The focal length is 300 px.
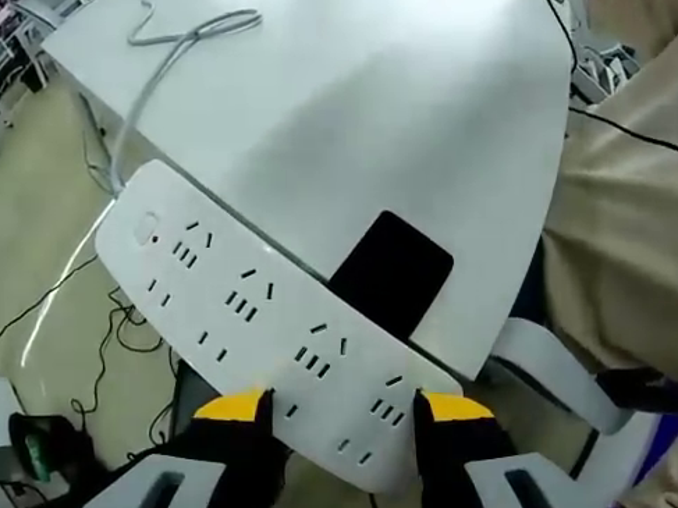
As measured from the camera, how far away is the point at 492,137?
0.190m

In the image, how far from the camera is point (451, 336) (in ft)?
0.474

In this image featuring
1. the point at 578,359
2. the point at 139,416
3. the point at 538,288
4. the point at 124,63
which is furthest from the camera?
the point at 139,416

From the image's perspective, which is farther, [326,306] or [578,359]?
[578,359]

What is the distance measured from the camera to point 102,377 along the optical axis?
2.438ft

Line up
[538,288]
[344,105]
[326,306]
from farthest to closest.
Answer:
[538,288] > [344,105] > [326,306]

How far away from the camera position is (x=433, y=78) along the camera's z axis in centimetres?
20.6

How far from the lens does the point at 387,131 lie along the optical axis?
18.2 centimetres

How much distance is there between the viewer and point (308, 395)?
121 mm

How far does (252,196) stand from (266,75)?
11.3 cm

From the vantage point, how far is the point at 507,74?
0.736 ft

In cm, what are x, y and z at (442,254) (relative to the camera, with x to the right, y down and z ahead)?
(5.7, 0.0, 15.6)

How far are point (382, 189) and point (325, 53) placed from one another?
146 millimetres

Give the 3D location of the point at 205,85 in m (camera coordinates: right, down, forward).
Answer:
(-0.109, -0.138, 0.192)

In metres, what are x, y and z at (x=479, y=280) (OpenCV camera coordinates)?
(0.081, 0.015, 0.154)

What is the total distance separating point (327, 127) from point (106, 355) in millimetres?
1125

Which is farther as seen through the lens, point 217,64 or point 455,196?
point 217,64

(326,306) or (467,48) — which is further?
(467,48)

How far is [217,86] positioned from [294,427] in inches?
9.36

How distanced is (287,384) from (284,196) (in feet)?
0.330

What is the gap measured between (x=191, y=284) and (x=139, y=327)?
0.947 metres

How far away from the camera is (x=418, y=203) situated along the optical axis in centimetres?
16.6

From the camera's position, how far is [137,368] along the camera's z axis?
774 mm
